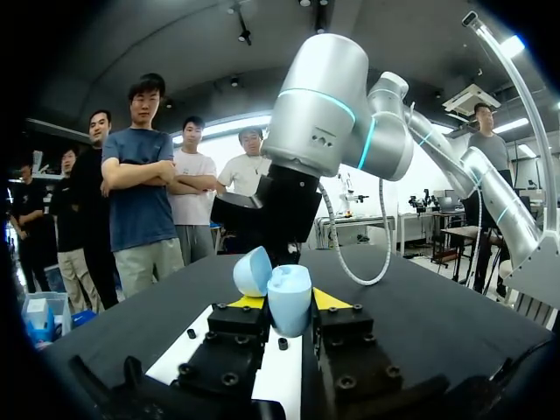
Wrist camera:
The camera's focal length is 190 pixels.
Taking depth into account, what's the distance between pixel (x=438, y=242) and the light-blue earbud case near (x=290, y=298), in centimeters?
roughly 358.3 cm

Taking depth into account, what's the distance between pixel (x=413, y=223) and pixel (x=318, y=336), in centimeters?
roughly 376.0 cm

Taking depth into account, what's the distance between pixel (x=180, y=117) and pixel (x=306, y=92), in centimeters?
roughly 406.6 cm

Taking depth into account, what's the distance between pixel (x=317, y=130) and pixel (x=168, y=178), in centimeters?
roughly 76.2 cm

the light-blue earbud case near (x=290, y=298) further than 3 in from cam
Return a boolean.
true

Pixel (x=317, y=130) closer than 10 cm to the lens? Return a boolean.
false

